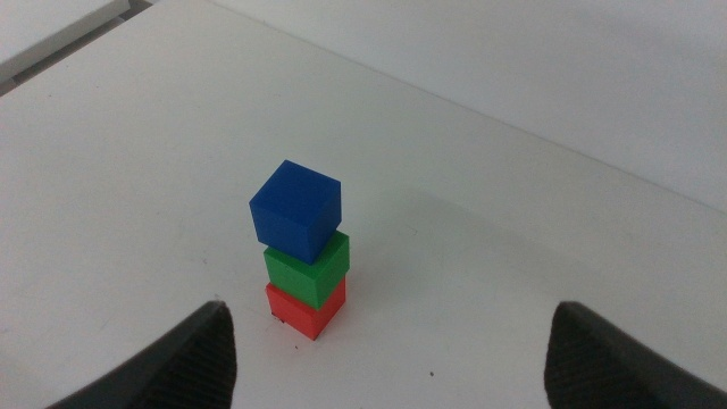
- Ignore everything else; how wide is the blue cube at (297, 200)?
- 0.065 metres
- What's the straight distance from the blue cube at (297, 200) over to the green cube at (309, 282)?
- 0.067 metres
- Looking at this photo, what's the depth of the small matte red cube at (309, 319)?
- 0.434 metres
